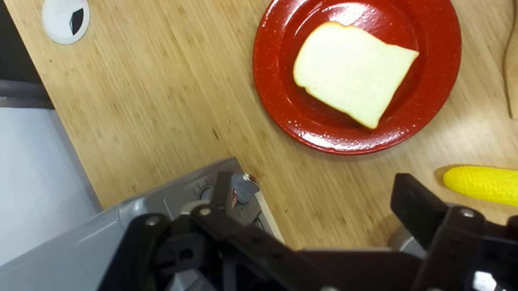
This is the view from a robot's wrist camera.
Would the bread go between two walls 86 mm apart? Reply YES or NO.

NO

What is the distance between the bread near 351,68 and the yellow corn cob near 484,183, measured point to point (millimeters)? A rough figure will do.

About 213 mm

